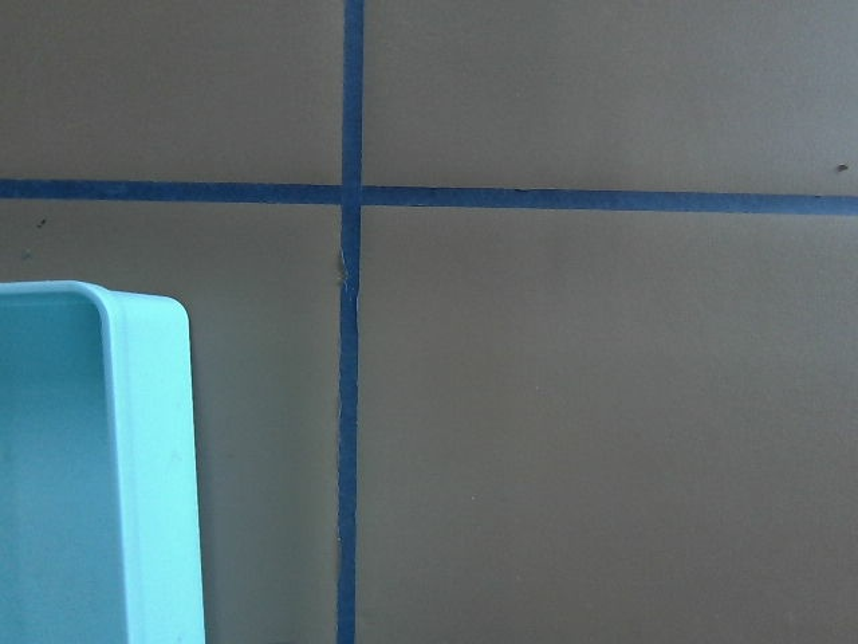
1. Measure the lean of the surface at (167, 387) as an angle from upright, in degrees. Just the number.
4
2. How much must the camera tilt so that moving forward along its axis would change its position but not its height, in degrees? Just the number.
86
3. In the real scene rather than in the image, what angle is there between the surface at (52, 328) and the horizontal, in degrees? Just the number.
0
